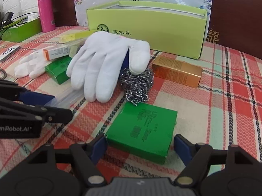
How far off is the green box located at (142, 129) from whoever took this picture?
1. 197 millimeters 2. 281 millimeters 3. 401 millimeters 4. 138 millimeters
4
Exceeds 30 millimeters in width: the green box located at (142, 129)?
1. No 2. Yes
2
